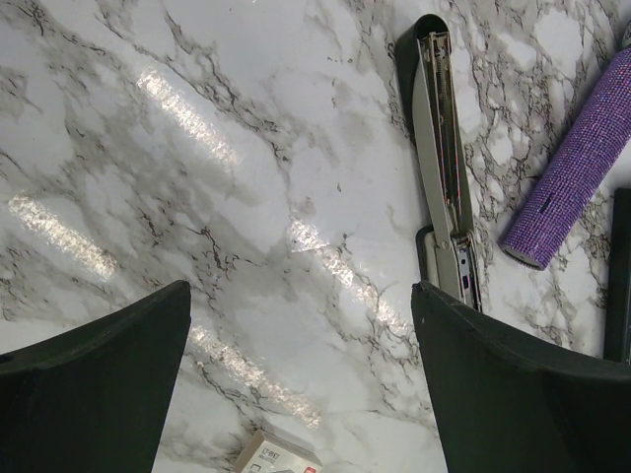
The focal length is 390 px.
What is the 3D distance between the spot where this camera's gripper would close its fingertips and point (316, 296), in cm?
11.8

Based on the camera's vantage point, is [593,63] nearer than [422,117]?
No

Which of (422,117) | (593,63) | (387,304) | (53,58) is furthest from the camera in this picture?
(593,63)

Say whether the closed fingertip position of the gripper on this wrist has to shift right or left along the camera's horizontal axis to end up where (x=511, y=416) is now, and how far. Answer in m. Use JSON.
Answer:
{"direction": "right", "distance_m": 0.044}

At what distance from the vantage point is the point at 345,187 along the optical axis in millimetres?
258

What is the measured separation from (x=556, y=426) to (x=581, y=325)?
1.258 ft

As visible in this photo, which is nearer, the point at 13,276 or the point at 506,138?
the point at 13,276

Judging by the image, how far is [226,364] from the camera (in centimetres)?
25.1

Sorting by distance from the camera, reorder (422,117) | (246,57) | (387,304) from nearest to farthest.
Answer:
(246,57), (422,117), (387,304)

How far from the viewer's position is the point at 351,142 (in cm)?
25.4

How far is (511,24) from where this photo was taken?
0.281 metres

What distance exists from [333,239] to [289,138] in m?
0.073

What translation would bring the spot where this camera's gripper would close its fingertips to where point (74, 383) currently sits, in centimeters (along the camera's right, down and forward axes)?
(-4.3, 1.0, -7.1)

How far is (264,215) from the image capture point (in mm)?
242

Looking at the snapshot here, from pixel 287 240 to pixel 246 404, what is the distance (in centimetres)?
11.5

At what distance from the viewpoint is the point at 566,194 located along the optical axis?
286mm

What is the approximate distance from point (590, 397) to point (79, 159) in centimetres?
23.1

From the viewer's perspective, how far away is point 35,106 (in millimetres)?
191

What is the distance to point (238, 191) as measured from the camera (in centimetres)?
23.4

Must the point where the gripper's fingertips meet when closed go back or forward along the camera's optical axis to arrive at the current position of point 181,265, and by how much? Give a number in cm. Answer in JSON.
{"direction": "forward", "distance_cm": 8.1}

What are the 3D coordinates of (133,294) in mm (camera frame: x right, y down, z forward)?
(-107, 31, 224)

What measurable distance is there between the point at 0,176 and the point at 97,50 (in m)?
0.080

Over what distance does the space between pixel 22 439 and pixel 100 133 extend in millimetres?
178

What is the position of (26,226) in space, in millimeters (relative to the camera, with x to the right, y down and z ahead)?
(-152, -8, 199)

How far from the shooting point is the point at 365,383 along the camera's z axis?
293mm

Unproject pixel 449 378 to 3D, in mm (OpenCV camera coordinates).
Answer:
(37, 39, 108)

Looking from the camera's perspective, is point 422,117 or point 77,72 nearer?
point 77,72
